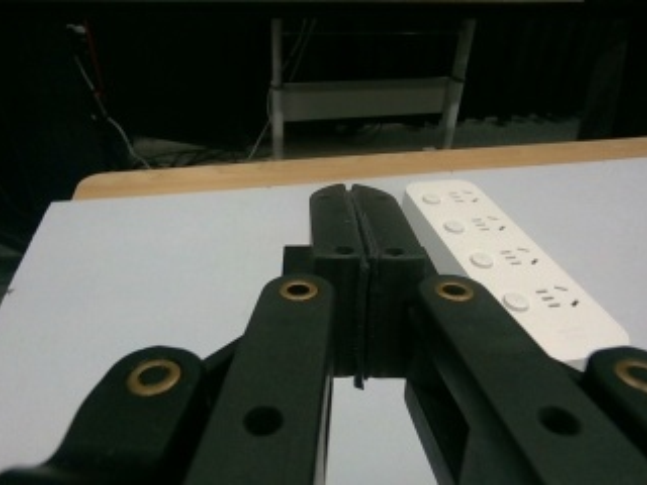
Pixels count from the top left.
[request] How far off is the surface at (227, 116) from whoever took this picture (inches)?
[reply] 75.4 in.
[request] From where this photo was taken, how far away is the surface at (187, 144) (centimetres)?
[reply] 197.9 cm.
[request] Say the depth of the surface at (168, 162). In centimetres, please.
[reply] 201.5 cm.
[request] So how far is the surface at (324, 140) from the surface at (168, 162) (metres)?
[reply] 0.763 m.
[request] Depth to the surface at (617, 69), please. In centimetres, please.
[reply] 127.2 cm.
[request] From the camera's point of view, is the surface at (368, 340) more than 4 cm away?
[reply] Yes.
